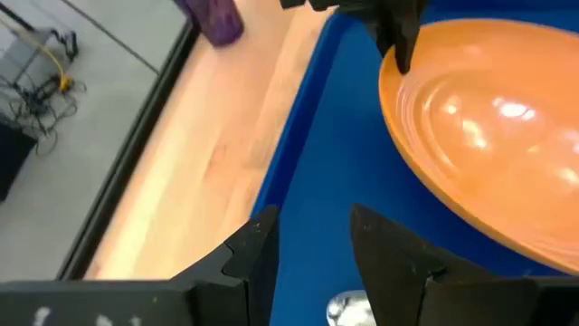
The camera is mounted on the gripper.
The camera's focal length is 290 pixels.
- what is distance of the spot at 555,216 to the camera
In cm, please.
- 20.0 cm.
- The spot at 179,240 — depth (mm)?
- 331 mm.
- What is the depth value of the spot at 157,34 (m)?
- 2.098 m.
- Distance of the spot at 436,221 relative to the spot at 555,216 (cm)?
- 8.0 cm.
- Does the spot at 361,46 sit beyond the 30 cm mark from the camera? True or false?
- True.
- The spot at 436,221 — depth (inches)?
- 10.1 in.
